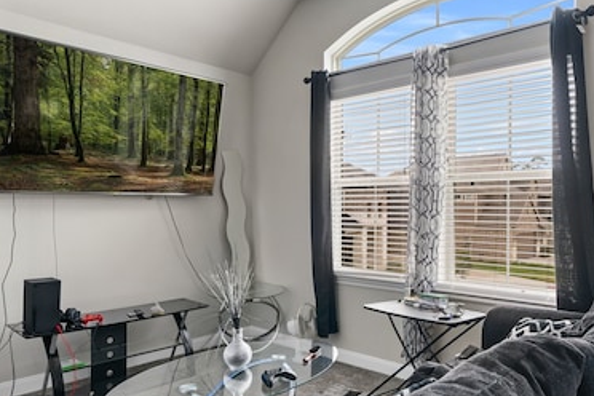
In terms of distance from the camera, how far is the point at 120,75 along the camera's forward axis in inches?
147

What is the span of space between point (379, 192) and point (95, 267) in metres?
2.21

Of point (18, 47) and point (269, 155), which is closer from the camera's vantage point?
point (18, 47)

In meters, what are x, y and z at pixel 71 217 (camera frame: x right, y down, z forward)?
(-1.61, 0.15, 3.86)

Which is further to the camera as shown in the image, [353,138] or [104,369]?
[353,138]

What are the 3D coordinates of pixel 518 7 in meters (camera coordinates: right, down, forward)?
(1.41, -1.21, 3.18)

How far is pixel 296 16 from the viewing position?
14.7ft

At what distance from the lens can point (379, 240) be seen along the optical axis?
3.92 metres

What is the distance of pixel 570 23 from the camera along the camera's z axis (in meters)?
2.73

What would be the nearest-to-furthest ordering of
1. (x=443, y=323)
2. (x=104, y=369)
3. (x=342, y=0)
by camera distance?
(x=443, y=323)
(x=104, y=369)
(x=342, y=0)

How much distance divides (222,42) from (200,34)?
223 mm

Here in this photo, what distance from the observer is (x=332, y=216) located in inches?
166

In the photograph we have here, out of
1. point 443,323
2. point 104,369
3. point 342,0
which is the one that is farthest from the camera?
point 342,0

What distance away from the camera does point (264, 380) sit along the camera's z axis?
229 cm

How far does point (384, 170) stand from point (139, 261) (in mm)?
2065

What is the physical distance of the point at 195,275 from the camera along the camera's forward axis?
4.53 m

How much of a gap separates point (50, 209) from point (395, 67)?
266 cm

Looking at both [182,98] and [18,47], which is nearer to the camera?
[18,47]

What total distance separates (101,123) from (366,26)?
2083 millimetres

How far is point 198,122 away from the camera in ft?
13.9

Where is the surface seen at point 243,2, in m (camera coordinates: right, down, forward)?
(-0.41, -1.57, 4.24)

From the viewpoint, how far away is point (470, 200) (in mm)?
3366

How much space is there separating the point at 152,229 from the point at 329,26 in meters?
2.18
